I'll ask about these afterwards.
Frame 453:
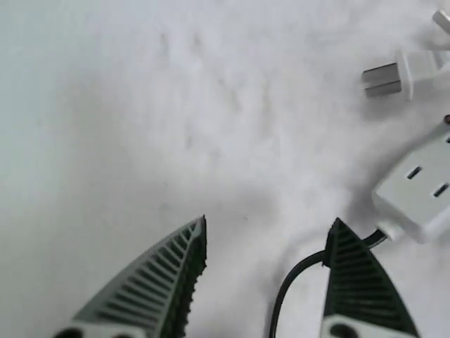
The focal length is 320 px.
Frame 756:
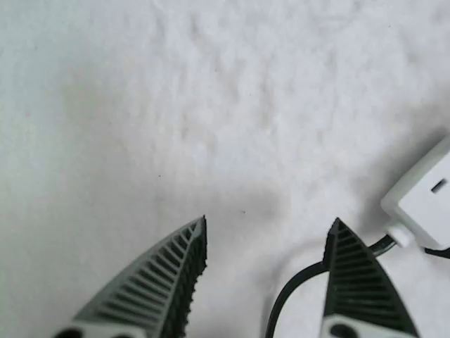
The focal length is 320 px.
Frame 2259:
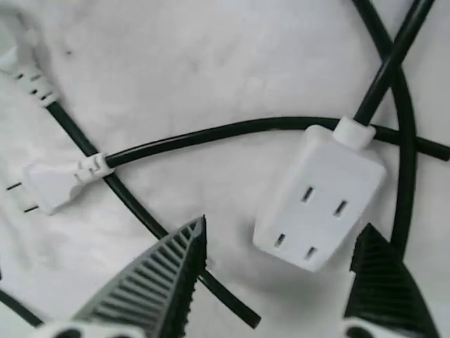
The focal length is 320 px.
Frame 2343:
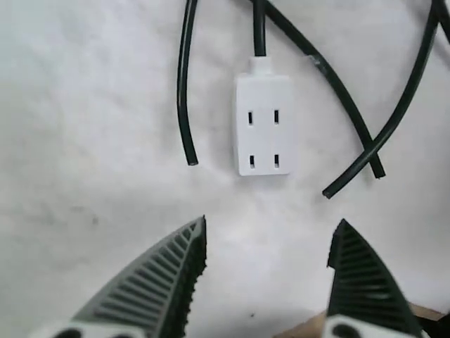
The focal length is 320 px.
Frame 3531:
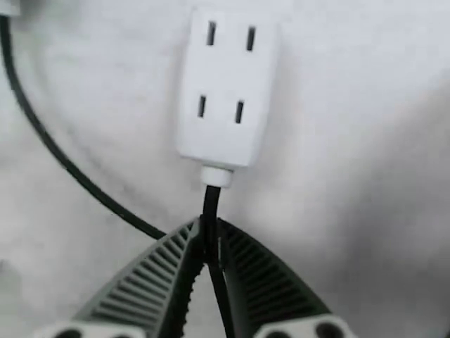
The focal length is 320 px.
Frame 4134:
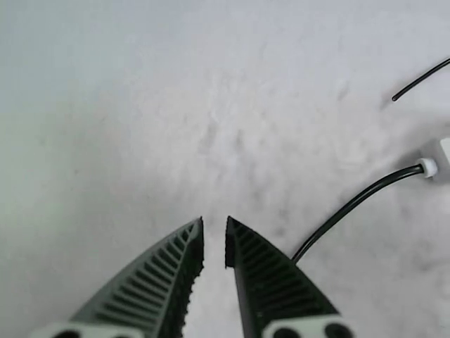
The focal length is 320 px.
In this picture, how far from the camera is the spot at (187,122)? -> 221mm
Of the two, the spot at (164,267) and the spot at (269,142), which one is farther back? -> The spot at (269,142)
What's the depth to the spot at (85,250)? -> 200mm
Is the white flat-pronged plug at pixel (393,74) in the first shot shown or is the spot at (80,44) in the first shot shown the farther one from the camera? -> The spot at (80,44) in the first shot shown
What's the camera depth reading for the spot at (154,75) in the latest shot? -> 237mm
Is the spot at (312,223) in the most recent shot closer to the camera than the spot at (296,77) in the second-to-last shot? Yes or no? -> No
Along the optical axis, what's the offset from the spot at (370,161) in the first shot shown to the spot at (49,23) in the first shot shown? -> 50mm
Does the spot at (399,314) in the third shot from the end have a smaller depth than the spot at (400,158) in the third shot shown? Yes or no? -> Yes
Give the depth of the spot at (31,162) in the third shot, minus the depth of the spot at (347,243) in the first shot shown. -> 44mm
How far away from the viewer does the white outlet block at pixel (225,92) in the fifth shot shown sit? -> 102mm
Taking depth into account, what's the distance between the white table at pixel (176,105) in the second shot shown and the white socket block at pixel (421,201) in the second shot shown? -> 124mm
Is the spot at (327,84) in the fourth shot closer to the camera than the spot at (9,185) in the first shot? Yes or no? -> Yes
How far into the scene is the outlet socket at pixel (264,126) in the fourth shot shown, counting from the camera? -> 165mm
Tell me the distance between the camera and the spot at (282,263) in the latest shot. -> 102mm
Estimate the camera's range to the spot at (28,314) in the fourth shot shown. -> 222mm
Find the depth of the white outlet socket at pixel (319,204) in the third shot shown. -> 119mm
